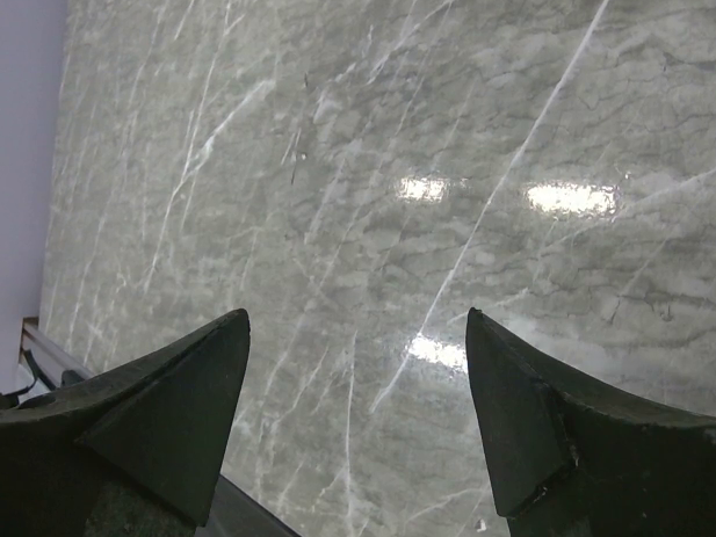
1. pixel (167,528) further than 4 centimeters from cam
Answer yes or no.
Yes
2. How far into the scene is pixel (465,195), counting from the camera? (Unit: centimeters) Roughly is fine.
I'd say 24 centimeters.
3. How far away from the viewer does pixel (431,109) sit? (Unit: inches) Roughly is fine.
The depth is 10 inches.
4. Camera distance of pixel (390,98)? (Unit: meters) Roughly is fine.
It's roughly 0.27 meters from the lens.
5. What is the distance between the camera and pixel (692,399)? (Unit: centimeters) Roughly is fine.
Somewhere near 17 centimeters.
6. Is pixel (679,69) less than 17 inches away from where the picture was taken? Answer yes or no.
Yes
